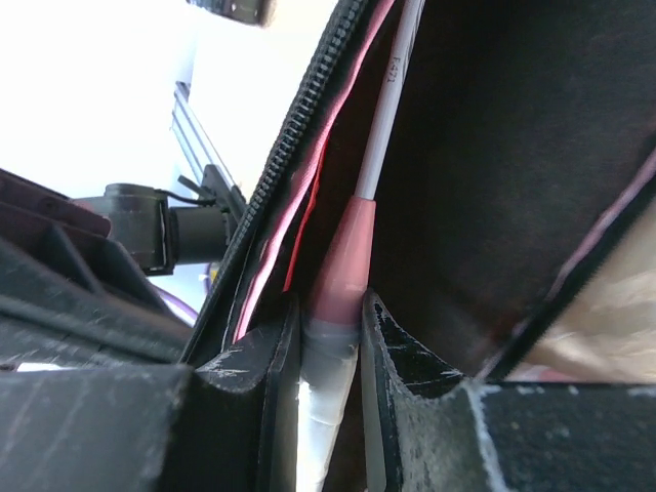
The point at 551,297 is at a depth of 172 mm.
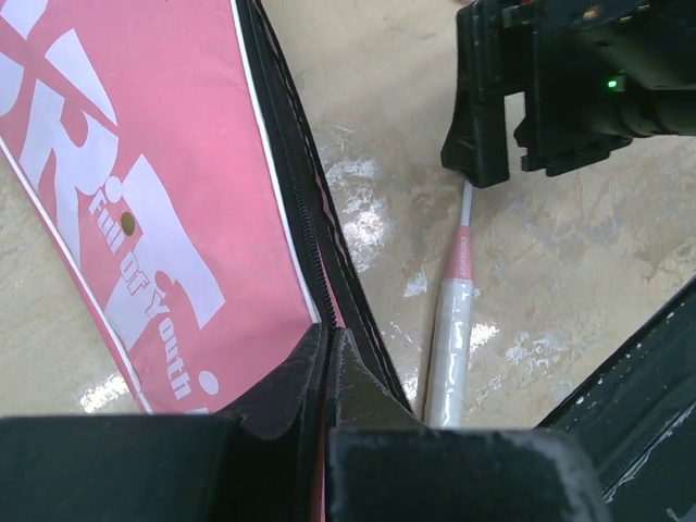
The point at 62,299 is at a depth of 287 mm.
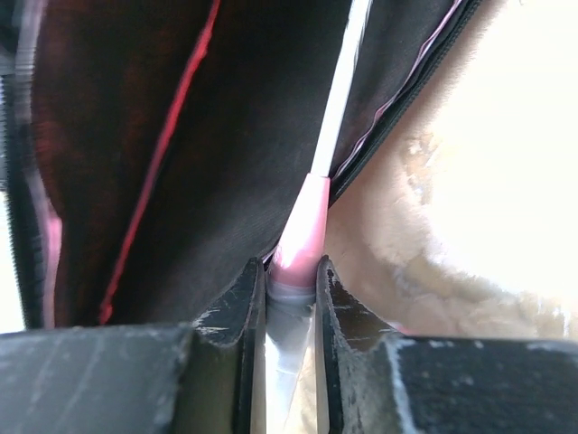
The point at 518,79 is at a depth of 127 mm.
